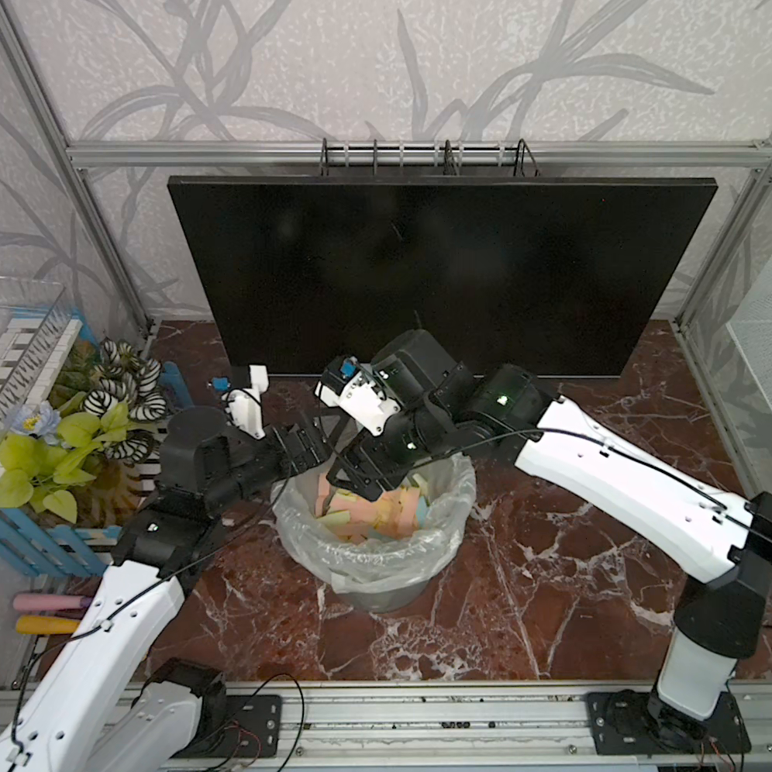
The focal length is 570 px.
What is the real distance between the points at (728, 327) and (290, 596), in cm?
81.9
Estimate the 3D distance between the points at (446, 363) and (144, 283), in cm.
87.3
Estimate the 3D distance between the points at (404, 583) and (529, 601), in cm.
27.0
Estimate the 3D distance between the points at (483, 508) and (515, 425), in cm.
50.8
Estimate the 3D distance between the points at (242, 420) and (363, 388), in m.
0.151
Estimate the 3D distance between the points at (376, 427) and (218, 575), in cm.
44.2
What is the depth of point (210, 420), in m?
0.568
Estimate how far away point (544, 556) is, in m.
0.903
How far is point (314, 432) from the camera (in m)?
0.646
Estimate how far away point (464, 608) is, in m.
0.854
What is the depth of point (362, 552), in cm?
62.8
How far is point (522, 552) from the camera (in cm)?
91.3
